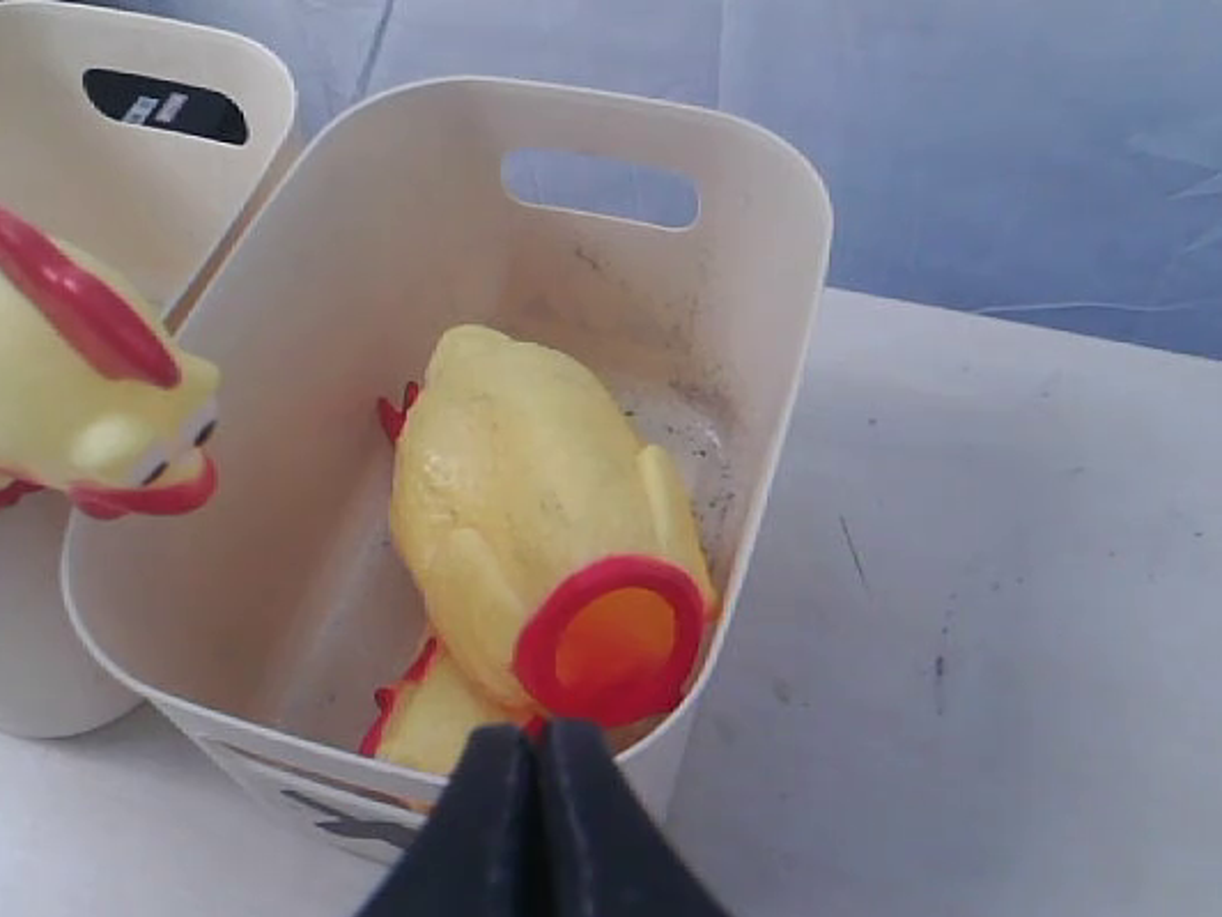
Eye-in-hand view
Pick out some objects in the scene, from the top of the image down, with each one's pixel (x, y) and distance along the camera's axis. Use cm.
- yellow red plush toy: [552, 550]; 28.6 cm
- white plastic bin: [267, 623]; 40.6 cm

